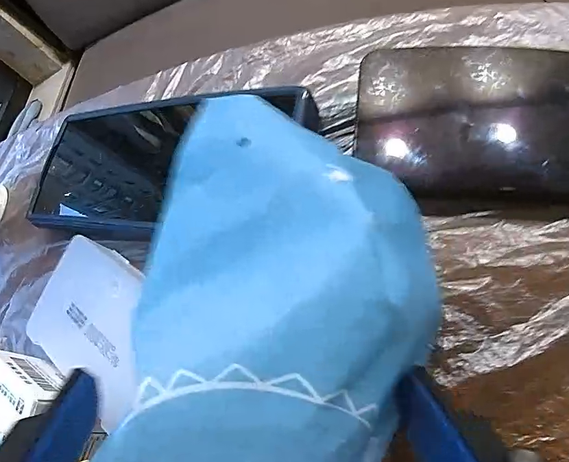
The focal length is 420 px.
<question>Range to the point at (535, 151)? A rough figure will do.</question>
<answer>Approximately 0.13 meters</answer>
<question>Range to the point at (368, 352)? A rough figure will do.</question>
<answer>Approximately 0.09 meters</answer>
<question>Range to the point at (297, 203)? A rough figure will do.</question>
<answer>Approximately 0.09 meters</answer>
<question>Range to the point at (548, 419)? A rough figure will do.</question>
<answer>Approximately 0.10 meters</answer>
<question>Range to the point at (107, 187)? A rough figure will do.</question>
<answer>Approximately 0.18 meters</answer>
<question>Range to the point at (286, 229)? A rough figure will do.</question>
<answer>Approximately 0.09 meters</answer>
